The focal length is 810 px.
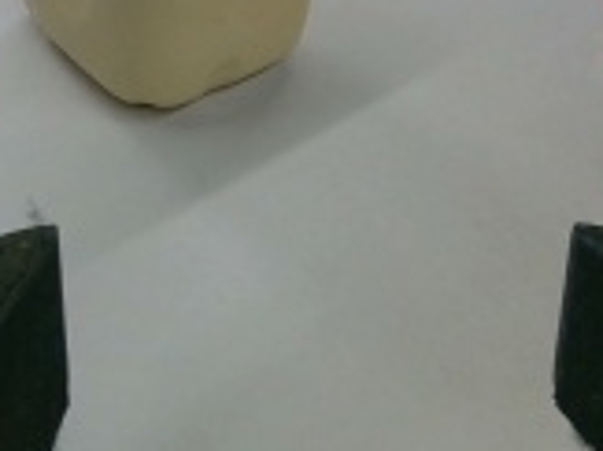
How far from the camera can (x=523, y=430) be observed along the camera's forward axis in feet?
0.73

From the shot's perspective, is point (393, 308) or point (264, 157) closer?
point (393, 308)

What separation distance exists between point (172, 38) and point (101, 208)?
5.6cm

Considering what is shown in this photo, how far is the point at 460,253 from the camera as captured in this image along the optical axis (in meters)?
0.26

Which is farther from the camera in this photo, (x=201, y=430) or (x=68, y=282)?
(x=68, y=282)

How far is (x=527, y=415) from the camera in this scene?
227 mm

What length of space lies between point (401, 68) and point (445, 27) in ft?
0.13

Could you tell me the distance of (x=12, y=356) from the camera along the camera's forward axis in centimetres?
8.0

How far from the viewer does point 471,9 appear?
362 millimetres

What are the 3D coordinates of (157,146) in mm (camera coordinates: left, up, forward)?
(49, 27, 268)

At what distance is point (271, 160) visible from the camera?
0.897ft

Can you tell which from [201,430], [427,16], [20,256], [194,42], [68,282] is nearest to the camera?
[20,256]

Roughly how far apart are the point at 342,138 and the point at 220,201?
5.6 centimetres

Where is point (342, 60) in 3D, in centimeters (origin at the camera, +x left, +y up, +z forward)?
(-1.6, 6.5, 31.9)

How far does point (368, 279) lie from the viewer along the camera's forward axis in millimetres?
247

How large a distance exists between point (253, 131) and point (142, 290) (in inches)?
3.12

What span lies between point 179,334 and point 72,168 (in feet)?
0.23

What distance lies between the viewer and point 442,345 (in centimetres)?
23.7

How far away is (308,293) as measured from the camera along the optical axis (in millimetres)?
239

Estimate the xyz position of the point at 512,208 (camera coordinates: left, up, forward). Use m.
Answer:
(-0.072, 0.006, 0.281)

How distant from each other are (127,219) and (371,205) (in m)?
0.08

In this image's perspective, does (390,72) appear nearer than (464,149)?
No

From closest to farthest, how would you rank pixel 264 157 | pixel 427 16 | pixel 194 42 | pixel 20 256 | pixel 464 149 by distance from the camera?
pixel 20 256
pixel 194 42
pixel 264 157
pixel 464 149
pixel 427 16
